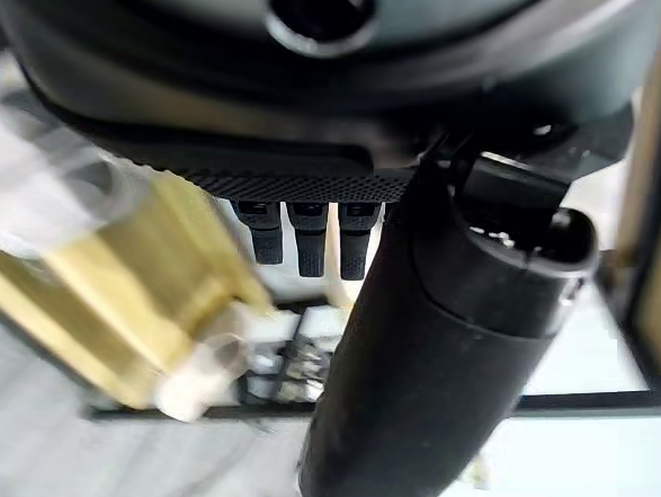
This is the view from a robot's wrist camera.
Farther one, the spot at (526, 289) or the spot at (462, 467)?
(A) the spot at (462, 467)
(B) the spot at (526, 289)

(A)

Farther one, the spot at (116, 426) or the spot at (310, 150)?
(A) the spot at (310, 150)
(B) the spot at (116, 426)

(B)

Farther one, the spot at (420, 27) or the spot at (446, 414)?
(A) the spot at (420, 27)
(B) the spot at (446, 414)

(B)

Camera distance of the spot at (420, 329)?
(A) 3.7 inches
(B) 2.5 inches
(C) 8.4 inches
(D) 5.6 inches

(B)

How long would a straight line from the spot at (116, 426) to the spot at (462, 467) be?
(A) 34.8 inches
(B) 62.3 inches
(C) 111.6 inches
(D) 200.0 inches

(A)

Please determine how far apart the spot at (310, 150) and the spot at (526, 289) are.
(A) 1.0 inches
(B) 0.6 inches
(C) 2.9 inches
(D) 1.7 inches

(D)

